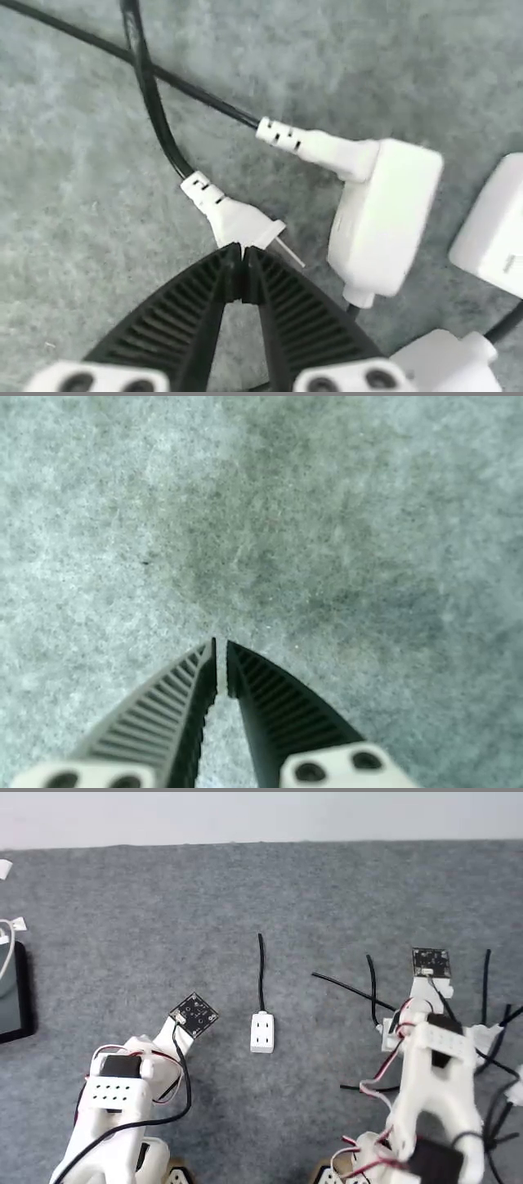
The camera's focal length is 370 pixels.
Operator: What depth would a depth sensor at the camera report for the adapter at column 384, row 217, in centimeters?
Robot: 11.6
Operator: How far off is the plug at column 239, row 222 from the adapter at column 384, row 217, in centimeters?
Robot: 5.2
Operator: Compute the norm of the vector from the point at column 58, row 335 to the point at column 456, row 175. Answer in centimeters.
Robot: 17.0
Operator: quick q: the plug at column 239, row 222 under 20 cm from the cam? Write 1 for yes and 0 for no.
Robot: 1
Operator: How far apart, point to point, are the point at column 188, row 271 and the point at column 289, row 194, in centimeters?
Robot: 5.3
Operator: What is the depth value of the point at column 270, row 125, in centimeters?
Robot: 12.3
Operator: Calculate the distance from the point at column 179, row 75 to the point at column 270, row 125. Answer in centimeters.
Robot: 3.9
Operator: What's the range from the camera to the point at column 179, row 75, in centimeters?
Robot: 13.4
